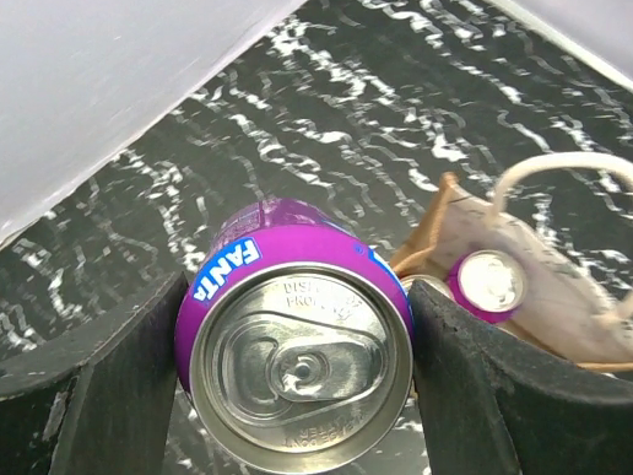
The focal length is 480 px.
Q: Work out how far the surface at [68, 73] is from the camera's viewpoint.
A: About 46.4 cm
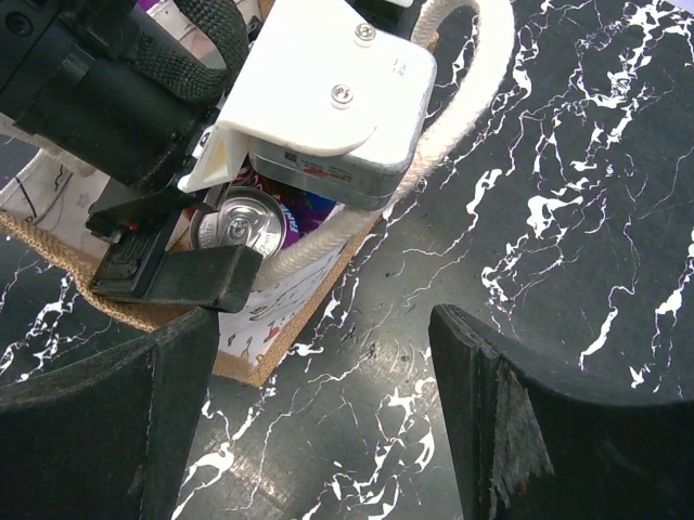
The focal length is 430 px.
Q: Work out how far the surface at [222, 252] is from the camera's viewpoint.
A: About 14.3 cm
